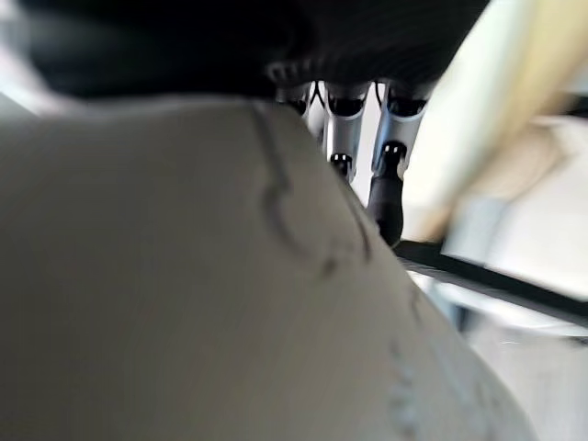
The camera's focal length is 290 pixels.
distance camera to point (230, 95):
6.3 cm.
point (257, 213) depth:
6.2 cm.
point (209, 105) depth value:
6.5 cm.
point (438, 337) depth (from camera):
7.6 cm.
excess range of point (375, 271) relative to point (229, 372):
3.7 cm.
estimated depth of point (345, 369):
5.2 cm.
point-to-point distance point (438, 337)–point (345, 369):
3.8 cm.
